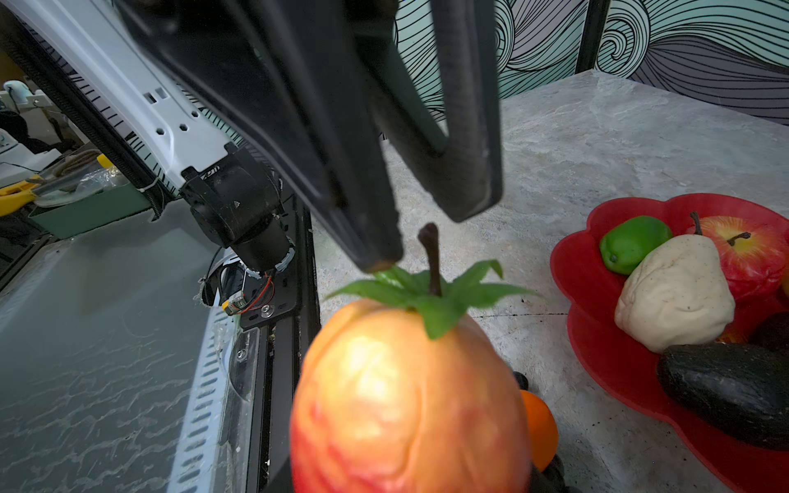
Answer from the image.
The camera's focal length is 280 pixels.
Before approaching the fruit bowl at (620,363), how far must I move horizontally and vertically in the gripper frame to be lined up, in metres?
0.168 right; 0.088 down
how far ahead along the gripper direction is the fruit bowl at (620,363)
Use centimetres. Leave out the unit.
8.9
